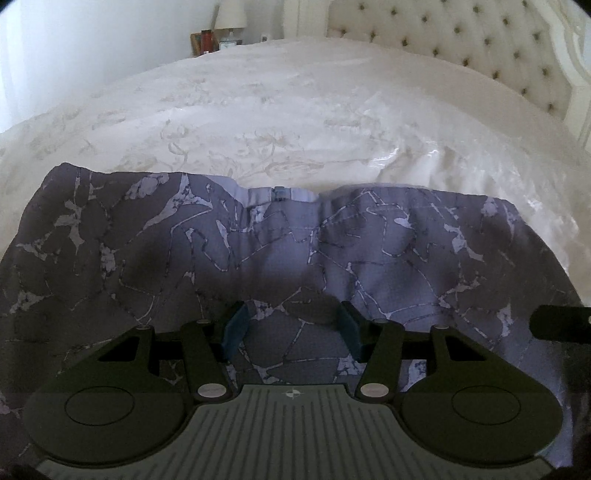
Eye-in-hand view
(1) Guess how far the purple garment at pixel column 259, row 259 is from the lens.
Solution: about 14.9 cm
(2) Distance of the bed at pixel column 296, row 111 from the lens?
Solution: about 38.3 cm
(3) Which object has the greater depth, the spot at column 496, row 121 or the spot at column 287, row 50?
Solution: the spot at column 287, row 50
